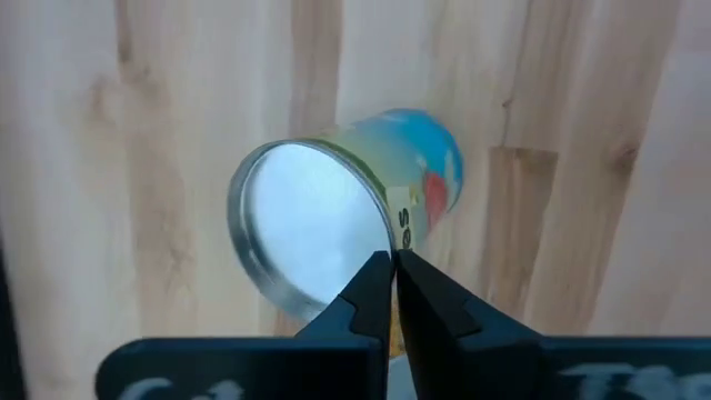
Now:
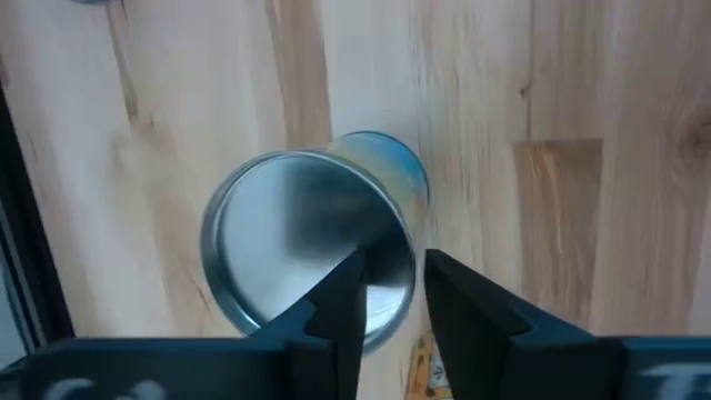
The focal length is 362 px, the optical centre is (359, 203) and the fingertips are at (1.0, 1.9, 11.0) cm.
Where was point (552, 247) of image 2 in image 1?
[507, 238]
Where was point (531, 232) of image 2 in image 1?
[493, 224]
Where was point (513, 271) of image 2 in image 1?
[474, 255]
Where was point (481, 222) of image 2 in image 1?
[455, 211]
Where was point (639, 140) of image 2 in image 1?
[583, 158]
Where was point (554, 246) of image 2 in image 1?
[509, 237]
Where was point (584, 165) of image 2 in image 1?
[542, 172]
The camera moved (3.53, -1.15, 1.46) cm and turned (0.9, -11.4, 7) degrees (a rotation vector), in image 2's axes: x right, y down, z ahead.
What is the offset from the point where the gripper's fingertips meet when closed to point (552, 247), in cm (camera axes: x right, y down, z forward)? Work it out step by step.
In image 1: (507, 238)
Lens distortion: small
Without the rotation = (507, 238) rotated by (-0.9, 11.4, -7) degrees = (604, 223)
Disparity in x = 604 - 552 = 52 px
Pixels from centre = 604 - 359 = 245 px
Depth = (focal length * move right - pixels from centre * move ahead) / disparity = (362 * 3.53 - 245 * 1.46) / 52 = (1277.86 - 357.7) / 52 = 920.16 / 52 = 17.7 cm
Right of the camera ≈ 9.6 cm
Down from the camera ≈ 2.1 cm
From the fingertips = (right, down, depth) - fingertips = (9.6, 2.1, 17.7) - (1.0, 1.9, 11.0) = (8.6, 0.2, 6.7) cm
Is that point where the fingertips would close? no
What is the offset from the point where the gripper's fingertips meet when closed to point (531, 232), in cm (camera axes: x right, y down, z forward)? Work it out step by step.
In image 1: (493, 224)
Lens distortion: small
Without the rotation = (493, 224) rotated by (-0.9, 11.4, -7) degrees = (585, 209)
Disparity in x = 585 - 531 = 54 px
Pixels from centre = 585 - 359 = 226 px
Depth = (focal length * move right - pixels from centre * move ahead) / disparity = (362 * 3.53 - 226 * 1.46) / 54 = (1277.86 - 329.96) / 54 = 947.9 / 54 = 17.6 cm
Right of the camera = (x - centre x) * depth / focal length = (531 - 359) * 17.6 / 362 = 8.4 cm
Down from the camera = (y - centre y) * depth / focal length = (232 - 203) * 17.6 / 362 = 1.4 cm
From the fingertips = (right, down, depth) - fingertips = (8.4, 1.4, 17.6) - (1.0, 1.9, 11.0) = (7.4, -0.5, 6.6) cm
Is that point where the fingertips would close? no
